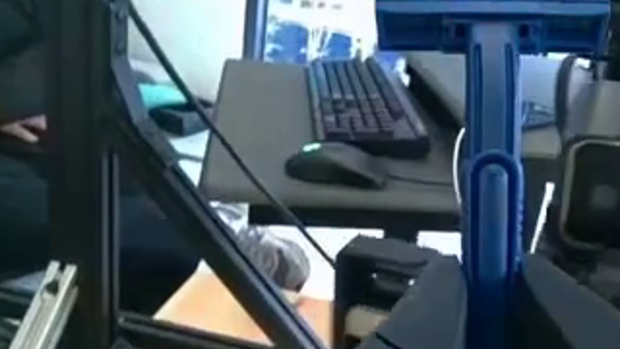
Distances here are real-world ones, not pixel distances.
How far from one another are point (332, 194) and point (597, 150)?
22.38 inches

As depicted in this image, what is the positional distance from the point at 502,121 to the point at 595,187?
0.10 metres

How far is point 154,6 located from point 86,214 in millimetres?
3181

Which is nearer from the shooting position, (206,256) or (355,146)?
(206,256)

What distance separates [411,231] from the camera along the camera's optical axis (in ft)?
2.45

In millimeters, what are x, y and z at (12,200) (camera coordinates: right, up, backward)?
(-491, -44, -1188)

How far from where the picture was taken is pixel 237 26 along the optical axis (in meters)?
3.37

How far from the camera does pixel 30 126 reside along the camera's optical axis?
1342 millimetres

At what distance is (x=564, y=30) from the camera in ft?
0.33

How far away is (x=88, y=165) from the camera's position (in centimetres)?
45.1

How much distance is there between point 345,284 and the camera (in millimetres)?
205

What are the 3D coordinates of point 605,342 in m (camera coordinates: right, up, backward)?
(0.033, -0.019, -0.067)

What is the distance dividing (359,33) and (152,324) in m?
2.93

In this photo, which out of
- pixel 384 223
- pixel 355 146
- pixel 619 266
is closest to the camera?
pixel 619 266

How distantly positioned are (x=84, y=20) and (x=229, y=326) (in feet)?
0.94

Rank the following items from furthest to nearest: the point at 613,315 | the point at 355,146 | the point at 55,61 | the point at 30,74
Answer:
the point at 30,74 > the point at 355,146 > the point at 55,61 > the point at 613,315

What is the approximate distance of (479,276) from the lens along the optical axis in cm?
9.2

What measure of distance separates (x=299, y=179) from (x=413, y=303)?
26.45 inches

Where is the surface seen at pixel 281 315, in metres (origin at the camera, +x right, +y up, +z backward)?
(-0.016, -0.094, -0.437)

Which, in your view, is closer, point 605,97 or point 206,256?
point 605,97

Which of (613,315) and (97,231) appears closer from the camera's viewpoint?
(613,315)

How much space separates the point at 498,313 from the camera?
0.09m

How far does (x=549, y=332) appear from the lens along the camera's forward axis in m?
0.07
